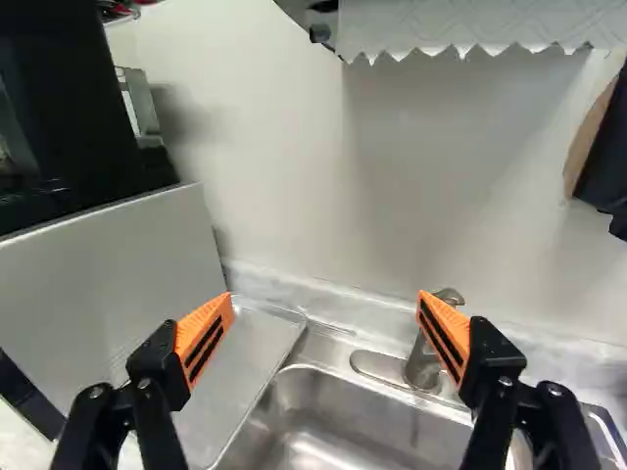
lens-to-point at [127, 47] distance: 47.6 centimeters
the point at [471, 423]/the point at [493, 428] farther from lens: the point at [471, 423]
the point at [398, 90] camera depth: 34.5 centimeters
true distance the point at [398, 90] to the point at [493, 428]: 39.8 centimeters
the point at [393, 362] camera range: 46.1 centimeters
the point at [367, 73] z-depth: 34.9 centimeters
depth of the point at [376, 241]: 46.5 centimeters
